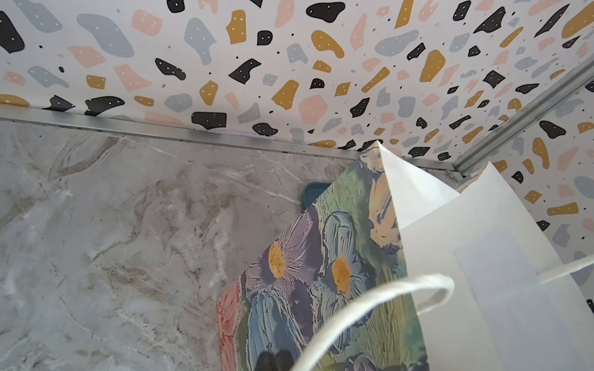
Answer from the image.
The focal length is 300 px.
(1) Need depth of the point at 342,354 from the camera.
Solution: 5.3 inches
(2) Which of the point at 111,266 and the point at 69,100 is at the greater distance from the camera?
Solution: The point at 69,100
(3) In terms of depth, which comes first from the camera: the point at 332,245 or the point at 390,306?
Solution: The point at 390,306
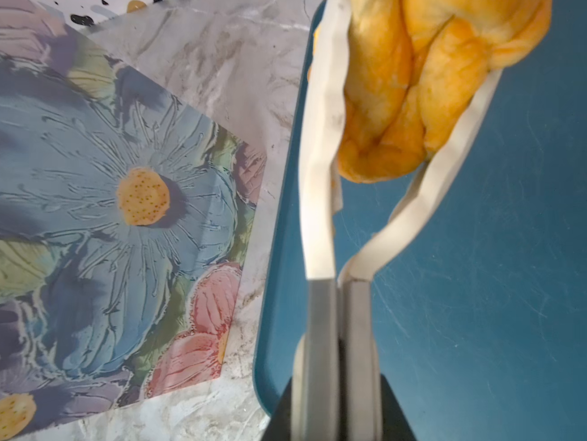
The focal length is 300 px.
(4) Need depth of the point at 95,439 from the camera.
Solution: 14.7 inches
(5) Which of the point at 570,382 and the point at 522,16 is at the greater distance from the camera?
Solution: The point at 570,382
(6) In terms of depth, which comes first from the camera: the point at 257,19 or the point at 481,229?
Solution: The point at 481,229
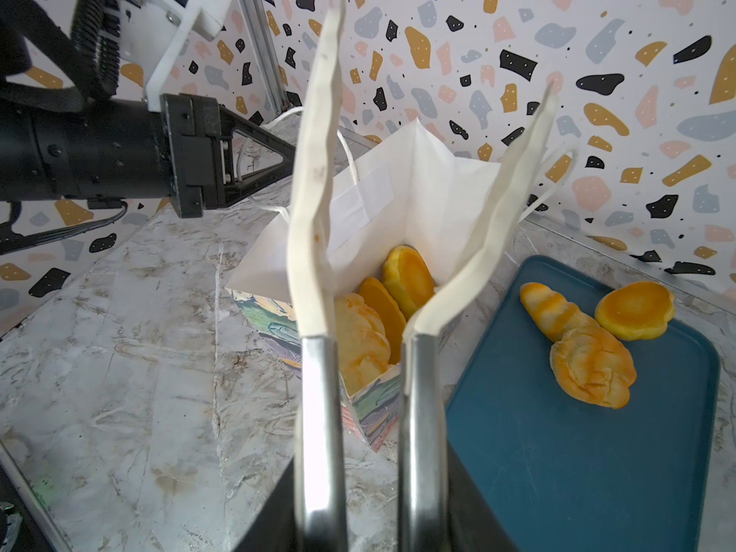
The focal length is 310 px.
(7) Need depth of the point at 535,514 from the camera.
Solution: 13.3 inches
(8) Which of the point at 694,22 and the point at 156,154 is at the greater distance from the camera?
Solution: The point at 694,22
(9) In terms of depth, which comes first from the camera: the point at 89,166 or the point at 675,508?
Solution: The point at 89,166
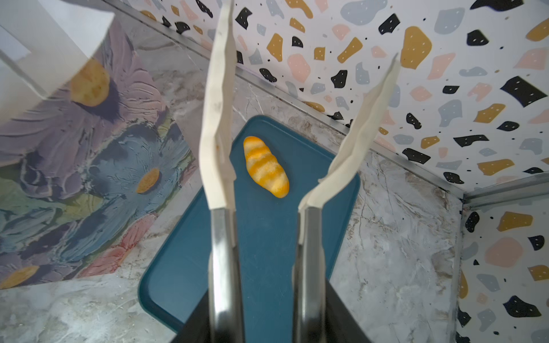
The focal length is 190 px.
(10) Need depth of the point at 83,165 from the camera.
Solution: 6.0 inches
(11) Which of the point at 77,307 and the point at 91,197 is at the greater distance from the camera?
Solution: The point at 77,307
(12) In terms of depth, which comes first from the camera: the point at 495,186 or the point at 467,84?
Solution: The point at 467,84
